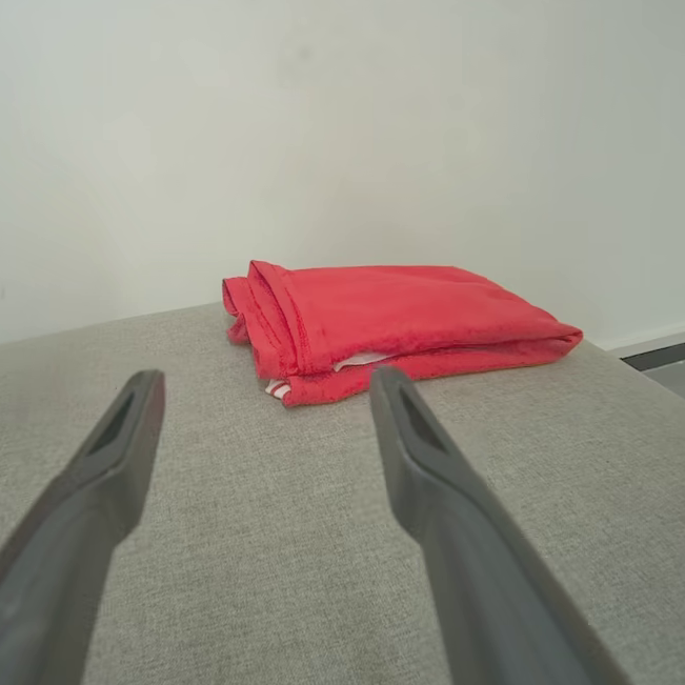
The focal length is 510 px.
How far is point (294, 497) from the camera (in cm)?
24.9
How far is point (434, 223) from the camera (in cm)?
66.8
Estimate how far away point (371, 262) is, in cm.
67.2
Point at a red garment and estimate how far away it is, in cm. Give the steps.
Position in the image: (329, 321)
Edges: (228, 332), (579, 342)
Span in the image = sqrt((579 - 228)^2 + (342 - 332)^2) = 351 px
Physical span: about 23.9 cm
Distance from the camera = focal length * physical span / span in the image = 510 * 23.9 / 351 = 34.7 cm
